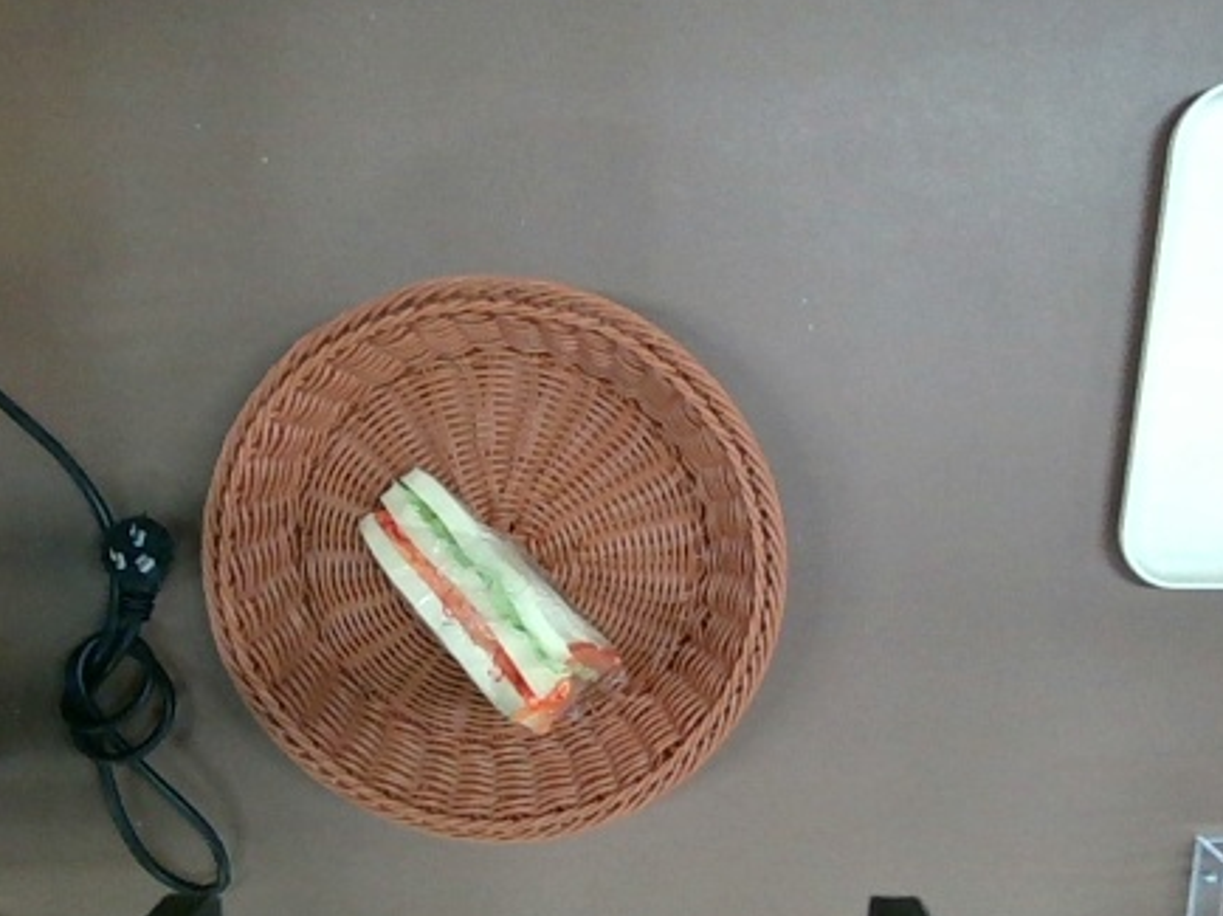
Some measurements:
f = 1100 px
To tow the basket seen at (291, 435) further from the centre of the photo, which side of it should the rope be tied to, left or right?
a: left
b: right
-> a
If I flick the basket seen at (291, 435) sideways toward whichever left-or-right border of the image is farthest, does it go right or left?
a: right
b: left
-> a
